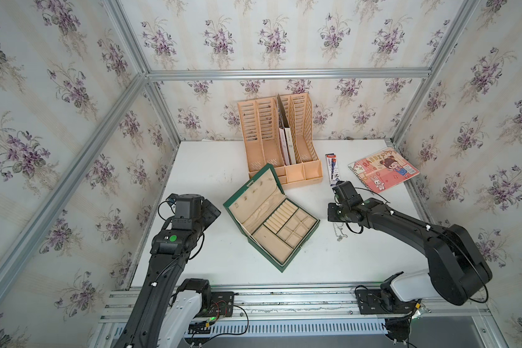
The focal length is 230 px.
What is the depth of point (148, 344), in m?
0.398
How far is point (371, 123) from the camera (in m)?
1.200
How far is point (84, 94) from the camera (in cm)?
68.4
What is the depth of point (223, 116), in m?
1.161
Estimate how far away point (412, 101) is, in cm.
108.6
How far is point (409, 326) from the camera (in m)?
0.713
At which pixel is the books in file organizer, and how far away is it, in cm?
(287, 140), 90.2 cm
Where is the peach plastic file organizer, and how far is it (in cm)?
(260, 121), 113.1 cm
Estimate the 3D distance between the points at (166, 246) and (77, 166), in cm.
37.0
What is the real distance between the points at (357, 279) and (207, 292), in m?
0.500
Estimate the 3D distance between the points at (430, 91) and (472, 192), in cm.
46.4
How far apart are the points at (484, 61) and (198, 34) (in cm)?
101.1
